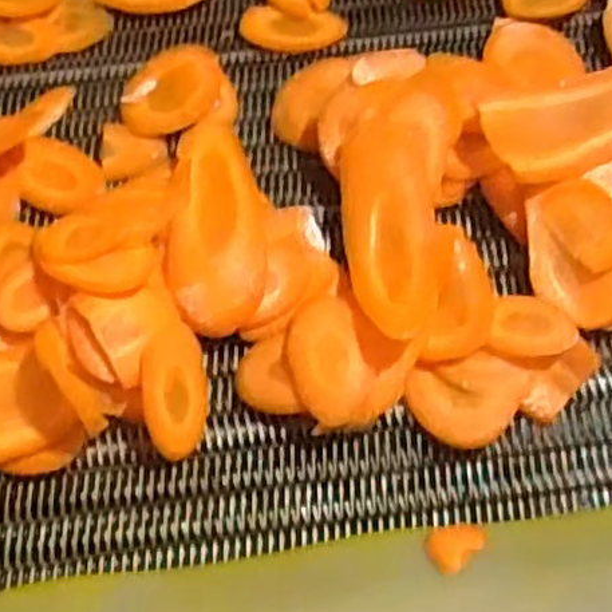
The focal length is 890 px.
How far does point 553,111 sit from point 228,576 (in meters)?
0.291

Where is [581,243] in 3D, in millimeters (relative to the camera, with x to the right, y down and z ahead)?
(139, -32, 451)

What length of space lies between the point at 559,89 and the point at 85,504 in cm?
32.7

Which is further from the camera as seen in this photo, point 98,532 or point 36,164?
point 36,164

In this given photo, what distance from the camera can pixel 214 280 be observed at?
432 mm

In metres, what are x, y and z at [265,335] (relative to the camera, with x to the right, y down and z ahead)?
(-0.020, 0.014, 0.438)

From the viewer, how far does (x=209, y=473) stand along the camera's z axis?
0.424m

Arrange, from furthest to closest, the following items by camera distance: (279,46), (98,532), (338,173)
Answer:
1. (279,46)
2. (338,173)
3. (98,532)

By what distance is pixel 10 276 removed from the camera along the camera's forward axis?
0.438 meters

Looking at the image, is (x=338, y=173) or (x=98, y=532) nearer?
(x=98, y=532)

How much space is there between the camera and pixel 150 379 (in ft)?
1.336

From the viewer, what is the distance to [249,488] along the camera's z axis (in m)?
0.424

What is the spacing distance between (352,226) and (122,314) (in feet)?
0.413

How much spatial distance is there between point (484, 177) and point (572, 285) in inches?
2.99

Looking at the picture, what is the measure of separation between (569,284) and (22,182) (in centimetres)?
29.0

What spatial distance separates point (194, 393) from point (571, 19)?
1.070 ft

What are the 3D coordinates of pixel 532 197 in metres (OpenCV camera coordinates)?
(0.118, -0.057, 0.465)

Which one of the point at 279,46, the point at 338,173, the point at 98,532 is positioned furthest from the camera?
the point at 279,46

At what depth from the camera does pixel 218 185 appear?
1.518 ft

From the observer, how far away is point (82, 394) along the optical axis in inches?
15.68

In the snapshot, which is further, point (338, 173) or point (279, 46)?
point (279, 46)

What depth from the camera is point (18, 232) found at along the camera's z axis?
457 millimetres

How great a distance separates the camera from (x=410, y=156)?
0.462 m
